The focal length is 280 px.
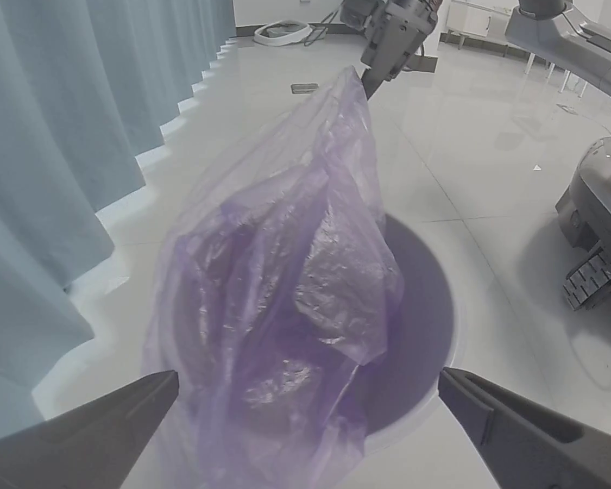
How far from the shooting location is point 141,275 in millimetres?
499

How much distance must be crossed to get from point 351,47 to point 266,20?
813 millimetres

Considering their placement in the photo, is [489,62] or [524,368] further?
[489,62]

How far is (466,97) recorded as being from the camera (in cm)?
111.8

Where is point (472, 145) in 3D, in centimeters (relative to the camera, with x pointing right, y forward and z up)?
(55.4, 81.7, 32.3)

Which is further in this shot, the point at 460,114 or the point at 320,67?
the point at 320,67

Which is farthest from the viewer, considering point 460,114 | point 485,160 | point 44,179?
point 460,114

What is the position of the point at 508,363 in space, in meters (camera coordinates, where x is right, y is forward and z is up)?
(0.329, 0.377, -0.195)

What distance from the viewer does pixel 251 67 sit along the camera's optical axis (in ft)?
4.43

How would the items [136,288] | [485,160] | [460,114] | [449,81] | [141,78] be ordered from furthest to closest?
[449,81] > [460,114] > [485,160] > [141,78] > [136,288]

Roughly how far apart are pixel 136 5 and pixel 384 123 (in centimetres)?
83.8

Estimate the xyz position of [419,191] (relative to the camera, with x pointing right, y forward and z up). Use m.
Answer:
(0.281, 0.660, 0.130)

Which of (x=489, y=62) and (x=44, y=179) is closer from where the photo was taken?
(x=44, y=179)

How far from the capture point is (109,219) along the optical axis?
582 millimetres

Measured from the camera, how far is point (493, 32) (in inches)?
74.14

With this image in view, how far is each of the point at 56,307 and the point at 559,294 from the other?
2.853ft

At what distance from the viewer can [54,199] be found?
13.10 inches

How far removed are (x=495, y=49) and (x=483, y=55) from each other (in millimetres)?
362

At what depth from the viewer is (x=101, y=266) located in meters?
0.50

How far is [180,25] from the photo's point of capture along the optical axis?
2.624 ft

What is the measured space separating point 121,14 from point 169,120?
44.1 centimetres

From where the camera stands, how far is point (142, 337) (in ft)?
1.36

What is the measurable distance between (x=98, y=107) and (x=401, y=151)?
2.523ft
